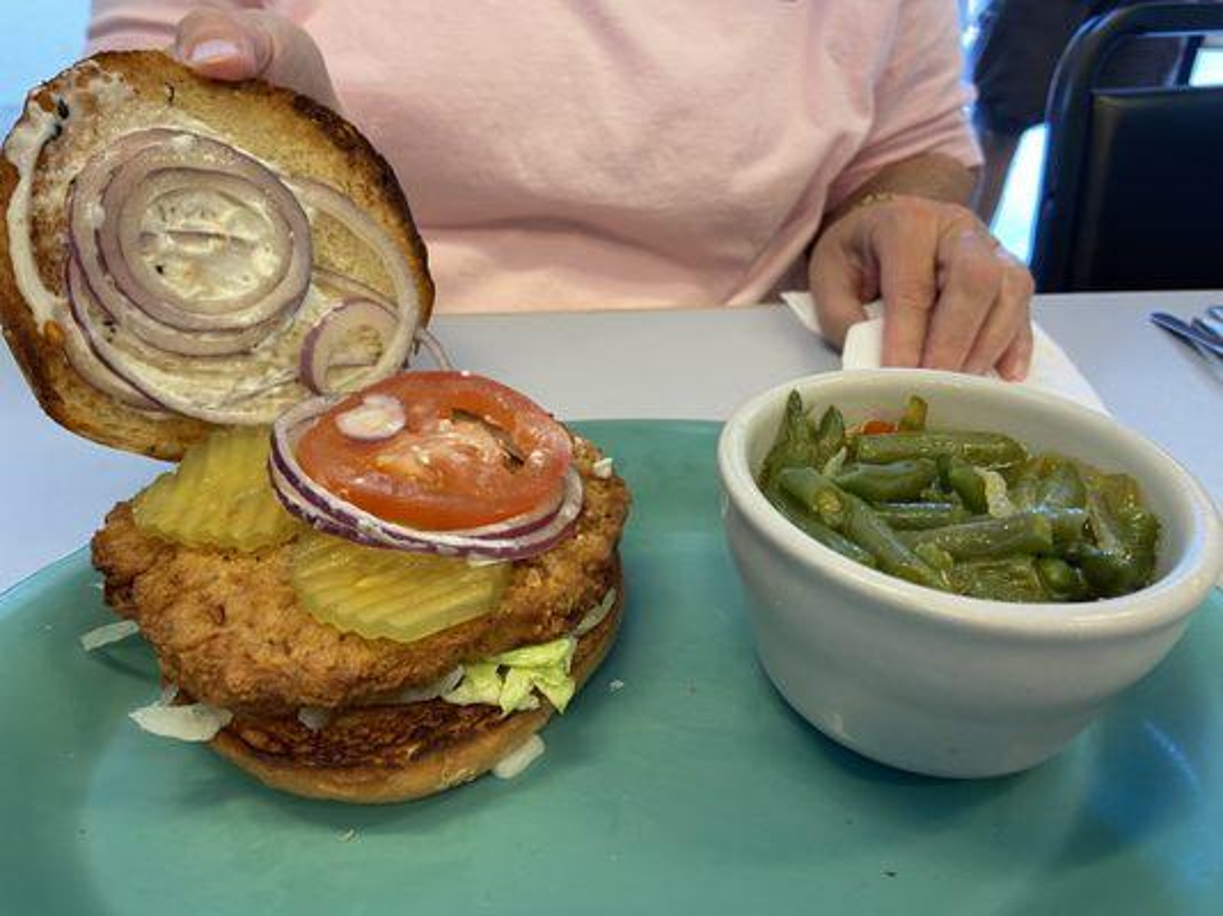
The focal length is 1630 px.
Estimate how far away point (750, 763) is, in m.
0.372
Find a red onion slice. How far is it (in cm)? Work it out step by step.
Pixel: (399, 534)
Edges: (271, 472), (559, 541)
Size in pixels = sqrt((559 - 271)**2 + (541 - 472)**2) = 296 px
Real size ~ 6.5 cm
Depth = focal length * real size / size in pixels = 1630 * 6.5 / 296 = 35.8 cm
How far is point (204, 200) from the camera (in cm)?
39.1
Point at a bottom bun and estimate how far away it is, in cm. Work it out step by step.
Pixel: (399, 743)
Edges: (253, 775), (605, 656)
Size in pixels = sqrt((605 - 253)**2 + (775 - 656)**2) = 372 px
Real size ~ 8.2 cm
Depth = focal length * real size / size in pixels = 1630 * 8.2 / 372 = 35.9 cm
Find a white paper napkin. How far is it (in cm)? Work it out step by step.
Pixel: (873, 351)
Edges: (782, 296), (1107, 408)
Size in pixels = sqrt((1107 - 782)**2 + (408 - 296)**2) = 344 px
Real size ~ 10.9 cm
Depth = focal length * real size / size in pixels = 1630 * 10.9 / 344 = 51.6 cm
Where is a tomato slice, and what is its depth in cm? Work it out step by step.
Pixel: (443, 454)
Edges: (298, 456), (571, 452)
Size in pixels = sqrt((571 - 298)**2 + (456 - 452)**2) = 273 px
Real size ~ 6.2 cm
Depth = focal length * real size / size in pixels = 1630 * 6.2 / 273 = 37.0 cm
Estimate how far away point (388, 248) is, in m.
0.414
